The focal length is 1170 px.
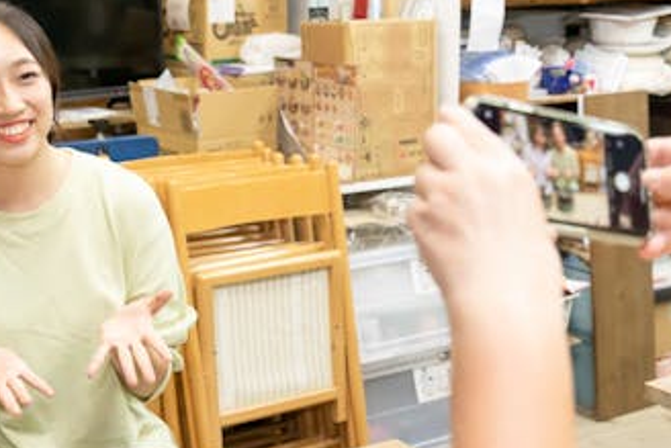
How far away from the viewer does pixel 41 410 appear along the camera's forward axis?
6.26 ft

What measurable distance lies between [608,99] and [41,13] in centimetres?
190

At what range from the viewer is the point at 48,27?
12.1ft

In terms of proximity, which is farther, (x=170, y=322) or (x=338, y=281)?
(x=338, y=281)

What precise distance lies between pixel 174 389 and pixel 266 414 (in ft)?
0.65

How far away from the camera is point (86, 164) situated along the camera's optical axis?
2055mm

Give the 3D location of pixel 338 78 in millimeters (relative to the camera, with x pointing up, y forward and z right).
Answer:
(412, 3351, 7)

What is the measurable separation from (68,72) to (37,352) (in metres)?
1.96

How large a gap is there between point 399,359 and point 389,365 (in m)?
0.03

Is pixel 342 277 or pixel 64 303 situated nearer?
pixel 64 303

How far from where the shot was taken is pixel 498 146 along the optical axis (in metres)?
0.75

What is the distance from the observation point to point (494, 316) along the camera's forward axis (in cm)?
69

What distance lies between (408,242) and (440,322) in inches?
9.6

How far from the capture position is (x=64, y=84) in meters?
3.71

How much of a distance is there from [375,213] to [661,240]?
8.09ft

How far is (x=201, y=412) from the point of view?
2.27 metres

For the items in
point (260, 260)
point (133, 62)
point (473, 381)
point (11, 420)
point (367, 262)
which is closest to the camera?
point (473, 381)

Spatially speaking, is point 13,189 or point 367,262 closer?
point 13,189

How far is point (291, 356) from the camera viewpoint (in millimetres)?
2437

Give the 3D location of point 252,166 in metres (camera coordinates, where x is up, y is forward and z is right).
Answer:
(0.13, 2.60, -0.18)

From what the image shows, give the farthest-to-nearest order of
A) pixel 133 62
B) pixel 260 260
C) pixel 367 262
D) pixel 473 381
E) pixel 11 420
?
pixel 133 62 > pixel 367 262 > pixel 260 260 > pixel 11 420 > pixel 473 381

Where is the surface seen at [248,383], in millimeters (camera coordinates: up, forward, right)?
(-329, 2406, -180)

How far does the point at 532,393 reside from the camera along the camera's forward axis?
2.20ft
